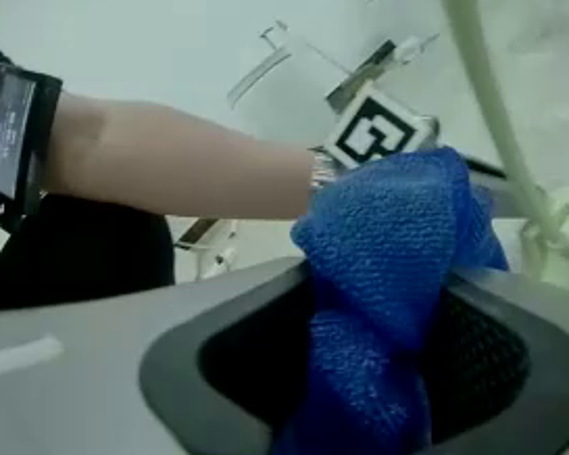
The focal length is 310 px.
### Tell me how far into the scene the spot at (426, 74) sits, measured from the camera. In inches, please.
41.5 inches

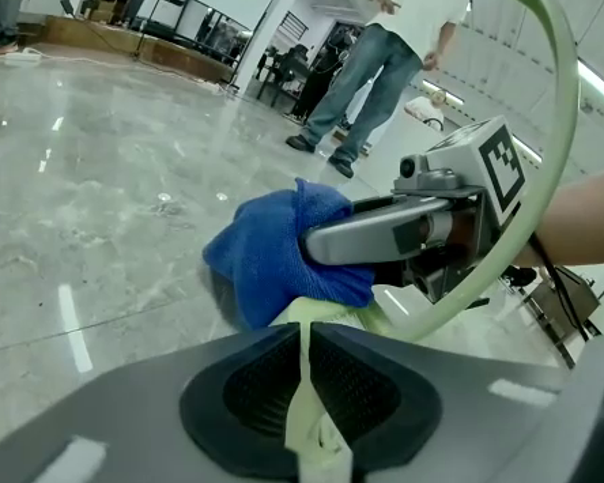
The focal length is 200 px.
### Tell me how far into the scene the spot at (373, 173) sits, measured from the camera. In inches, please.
53.3 inches

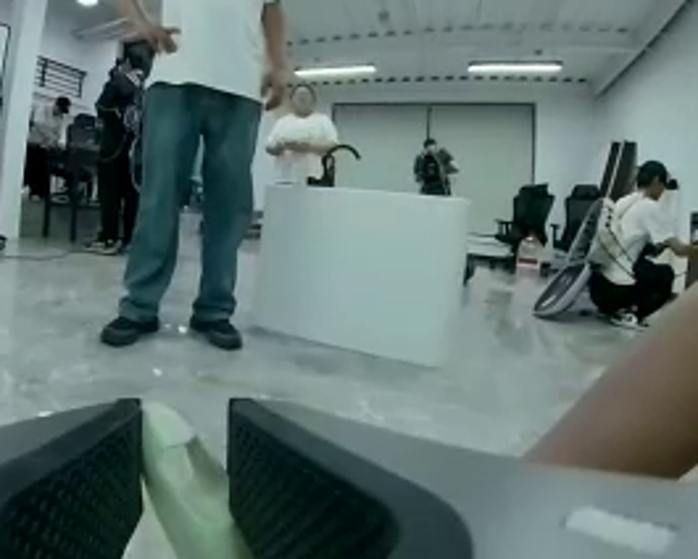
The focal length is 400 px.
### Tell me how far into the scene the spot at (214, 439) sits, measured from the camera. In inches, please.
29.9 inches

